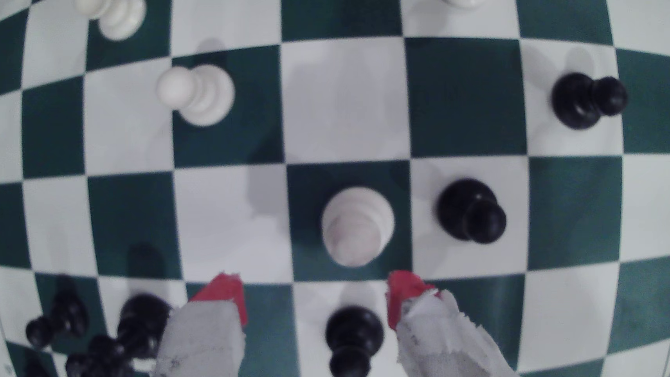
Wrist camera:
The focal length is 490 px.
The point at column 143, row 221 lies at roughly 0.15 m from the camera.
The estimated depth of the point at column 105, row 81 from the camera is 0.15 m.
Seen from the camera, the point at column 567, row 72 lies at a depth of 0.14 m.
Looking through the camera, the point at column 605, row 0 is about 0.13 m away.
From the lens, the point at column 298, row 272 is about 0.15 m away.
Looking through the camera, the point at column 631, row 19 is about 0.13 m away.
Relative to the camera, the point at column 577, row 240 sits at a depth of 0.14 m.
